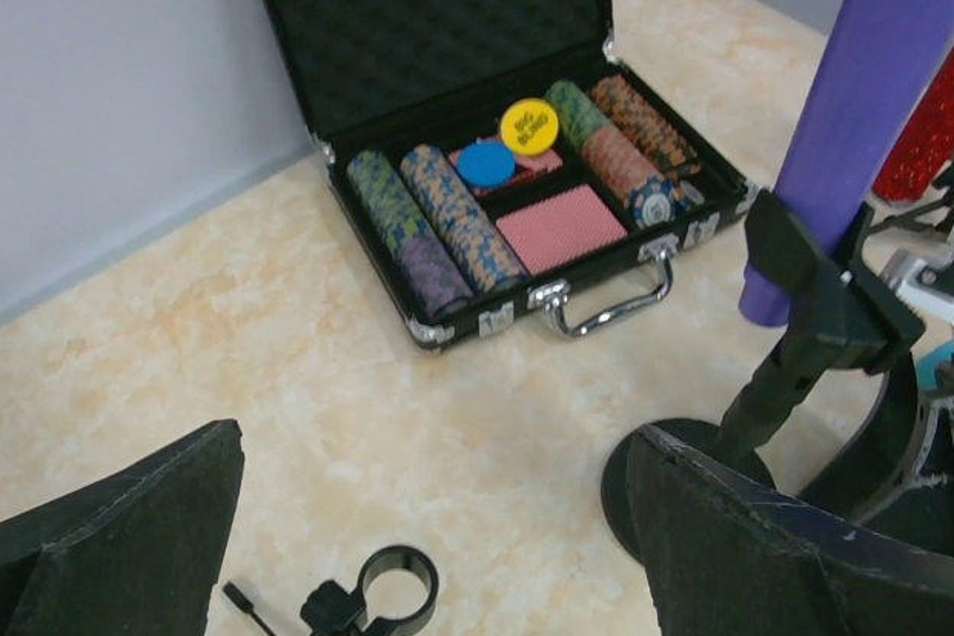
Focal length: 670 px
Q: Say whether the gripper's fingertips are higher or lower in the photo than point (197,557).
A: The gripper's fingertips are higher in the photo.
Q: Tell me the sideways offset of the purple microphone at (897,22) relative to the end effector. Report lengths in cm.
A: 14.8 centimetres to the right, approximately.
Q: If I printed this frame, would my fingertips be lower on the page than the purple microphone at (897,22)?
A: Yes.
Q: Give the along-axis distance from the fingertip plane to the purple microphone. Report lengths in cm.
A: 13.2 centimetres in the pointing direction.
